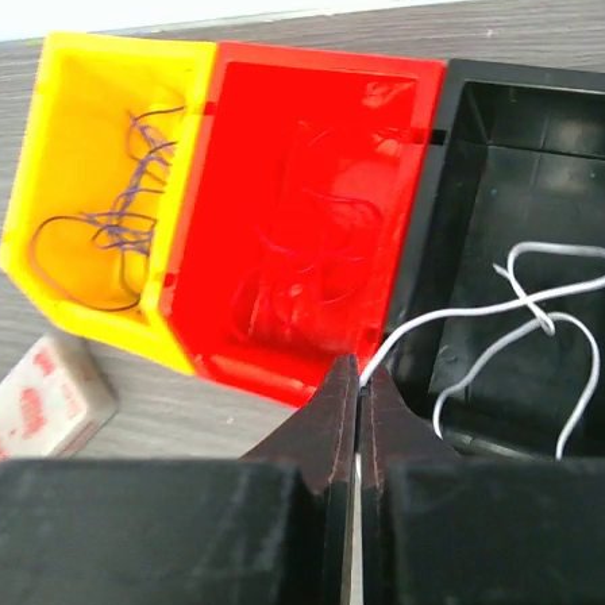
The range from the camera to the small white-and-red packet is 35.9 centimeters.
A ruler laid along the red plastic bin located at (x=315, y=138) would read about 17.7 centimeters.
